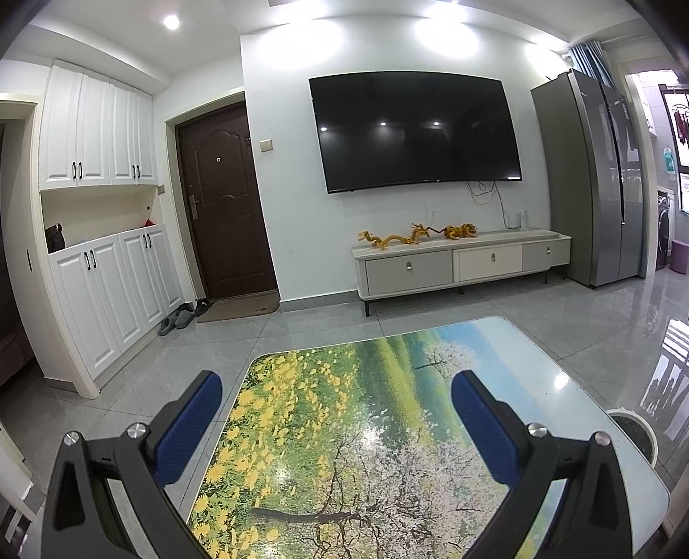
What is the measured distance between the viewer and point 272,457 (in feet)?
1.01

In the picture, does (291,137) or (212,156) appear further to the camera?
(212,156)

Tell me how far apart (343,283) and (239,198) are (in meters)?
1.34

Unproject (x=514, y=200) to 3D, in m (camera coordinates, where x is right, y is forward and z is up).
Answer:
(1.415, 1.898, 0.670)

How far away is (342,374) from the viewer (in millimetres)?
480

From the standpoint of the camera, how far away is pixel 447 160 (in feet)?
5.75

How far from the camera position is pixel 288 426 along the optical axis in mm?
365

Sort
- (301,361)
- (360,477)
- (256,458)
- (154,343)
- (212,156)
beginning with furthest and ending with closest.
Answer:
(212,156), (154,343), (301,361), (256,458), (360,477)

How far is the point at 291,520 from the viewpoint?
21.0 cm

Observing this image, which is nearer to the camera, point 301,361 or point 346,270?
point 301,361

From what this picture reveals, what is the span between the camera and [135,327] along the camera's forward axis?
1.66m

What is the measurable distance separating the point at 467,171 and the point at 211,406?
2.12m

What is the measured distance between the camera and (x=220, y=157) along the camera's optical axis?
2305mm

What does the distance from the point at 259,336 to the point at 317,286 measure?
59.0cm

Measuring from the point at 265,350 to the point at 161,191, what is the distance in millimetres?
1947

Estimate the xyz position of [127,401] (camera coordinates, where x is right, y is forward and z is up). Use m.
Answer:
(-1.240, 1.081, -0.684)

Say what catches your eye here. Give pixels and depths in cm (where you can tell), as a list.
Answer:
- bin (633,430)
- counter (386,437): 32.3 cm

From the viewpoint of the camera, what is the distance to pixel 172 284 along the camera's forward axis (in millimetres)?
2297
